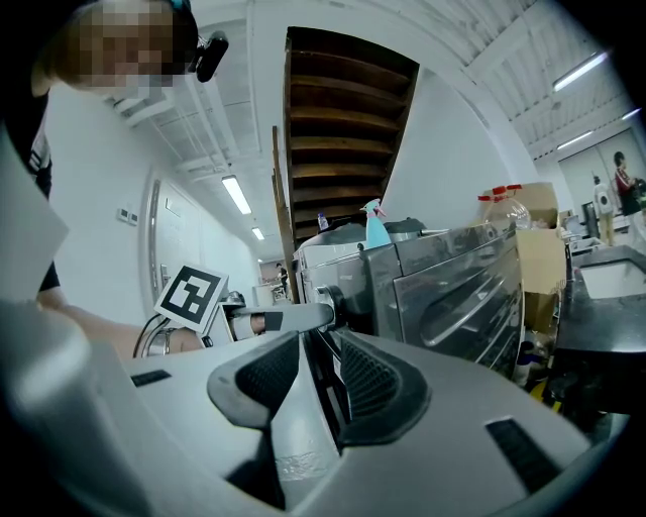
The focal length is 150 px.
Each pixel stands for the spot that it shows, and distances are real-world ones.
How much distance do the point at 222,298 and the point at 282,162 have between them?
6.321 feet

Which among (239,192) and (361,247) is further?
(239,192)

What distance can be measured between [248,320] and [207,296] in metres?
0.048

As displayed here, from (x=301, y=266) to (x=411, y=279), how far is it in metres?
1.051

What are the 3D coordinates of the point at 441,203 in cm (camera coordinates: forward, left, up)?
(119.6, -113.6, 51.6)

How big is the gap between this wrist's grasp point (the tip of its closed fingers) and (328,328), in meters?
0.087

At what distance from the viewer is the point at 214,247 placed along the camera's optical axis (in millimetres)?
2272

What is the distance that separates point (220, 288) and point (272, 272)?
163.90 inches

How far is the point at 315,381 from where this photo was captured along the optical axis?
228 mm

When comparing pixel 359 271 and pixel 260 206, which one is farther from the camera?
pixel 260 206

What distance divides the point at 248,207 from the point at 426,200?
9.315 ft

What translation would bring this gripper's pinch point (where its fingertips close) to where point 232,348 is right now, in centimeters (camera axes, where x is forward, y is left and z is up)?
(-4.4, 3.8, 0.8)

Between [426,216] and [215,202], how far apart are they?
344.9 centimetres

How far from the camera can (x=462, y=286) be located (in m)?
0.142

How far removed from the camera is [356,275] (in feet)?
0.449

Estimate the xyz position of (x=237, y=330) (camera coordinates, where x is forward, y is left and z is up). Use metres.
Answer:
(0.133, 0.085, -0.074)

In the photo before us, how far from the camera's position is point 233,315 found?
13.5 cm

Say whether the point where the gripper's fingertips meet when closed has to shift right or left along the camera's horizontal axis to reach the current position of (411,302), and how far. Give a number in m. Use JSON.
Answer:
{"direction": "right", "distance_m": 0.086}

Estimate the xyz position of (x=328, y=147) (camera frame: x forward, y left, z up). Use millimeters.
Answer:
(1281, -56, 1052)

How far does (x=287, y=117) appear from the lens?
0.969m

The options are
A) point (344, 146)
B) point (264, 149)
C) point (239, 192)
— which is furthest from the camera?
point (239, 192)

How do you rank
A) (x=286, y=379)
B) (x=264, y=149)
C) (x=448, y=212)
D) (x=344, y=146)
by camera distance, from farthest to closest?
(x=264, y=149)
(x=344, y=146)
(x=448, y=212)
(x=286, y=379)

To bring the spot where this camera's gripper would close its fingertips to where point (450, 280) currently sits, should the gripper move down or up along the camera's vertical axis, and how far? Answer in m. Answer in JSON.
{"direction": "up", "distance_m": 0.028}

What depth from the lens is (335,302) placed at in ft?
0.587

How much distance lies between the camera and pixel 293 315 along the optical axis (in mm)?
154

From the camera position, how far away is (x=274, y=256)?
3.996 meters

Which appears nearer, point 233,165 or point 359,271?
point 359,271
